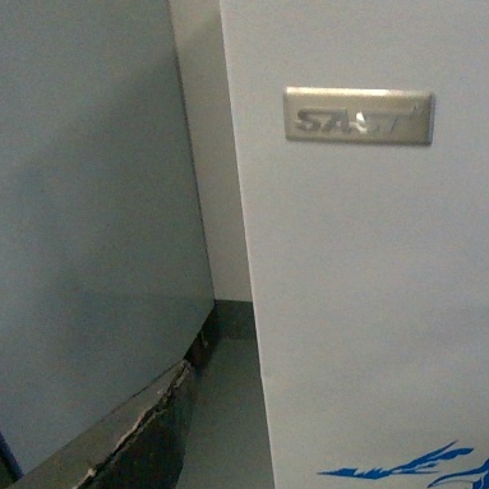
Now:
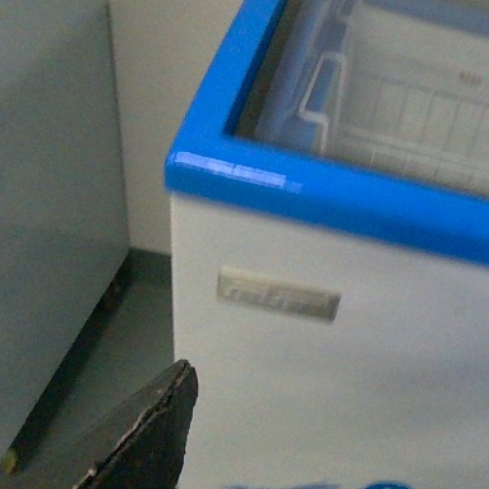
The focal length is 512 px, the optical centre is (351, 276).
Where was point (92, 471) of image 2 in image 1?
on the gripper
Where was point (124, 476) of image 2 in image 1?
on the gripper
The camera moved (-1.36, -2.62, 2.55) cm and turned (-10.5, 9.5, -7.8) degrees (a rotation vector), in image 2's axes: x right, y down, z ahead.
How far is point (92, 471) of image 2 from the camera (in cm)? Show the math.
In image 1: it moves with the camera, so can't triangulate
Depth ≈ 6.8 cm
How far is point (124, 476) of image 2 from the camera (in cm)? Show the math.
In image 1: it moves with the camera, so can't triangulate
Depth ≈ 7.3 cm
